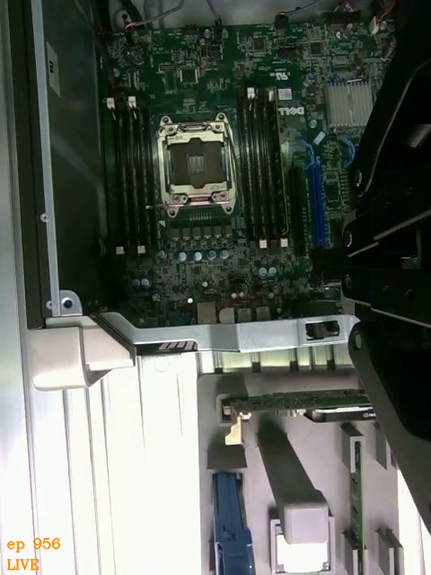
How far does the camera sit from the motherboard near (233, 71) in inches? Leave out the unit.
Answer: 13.9
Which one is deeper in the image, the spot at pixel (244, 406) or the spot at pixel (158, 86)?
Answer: spot at pixel (158, 86)
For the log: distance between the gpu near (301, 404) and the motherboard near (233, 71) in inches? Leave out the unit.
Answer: 12.8
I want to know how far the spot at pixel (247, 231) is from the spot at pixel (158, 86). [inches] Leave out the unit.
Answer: 6.7
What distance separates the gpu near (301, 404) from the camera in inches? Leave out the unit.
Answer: 11.7
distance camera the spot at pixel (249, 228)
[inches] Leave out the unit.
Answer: 13.7
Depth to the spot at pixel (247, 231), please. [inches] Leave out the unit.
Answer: 13.7
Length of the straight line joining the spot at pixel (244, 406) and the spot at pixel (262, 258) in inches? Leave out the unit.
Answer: 5.6
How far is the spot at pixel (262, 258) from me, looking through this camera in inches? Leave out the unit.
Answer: 13.8
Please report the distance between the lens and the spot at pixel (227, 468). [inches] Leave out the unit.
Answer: 12.8
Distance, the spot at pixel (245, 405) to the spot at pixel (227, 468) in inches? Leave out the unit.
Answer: 2.8
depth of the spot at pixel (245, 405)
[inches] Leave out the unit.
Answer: 11.9
